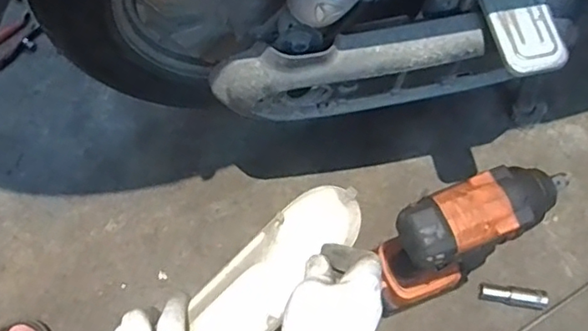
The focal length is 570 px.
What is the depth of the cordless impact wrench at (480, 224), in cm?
57.6
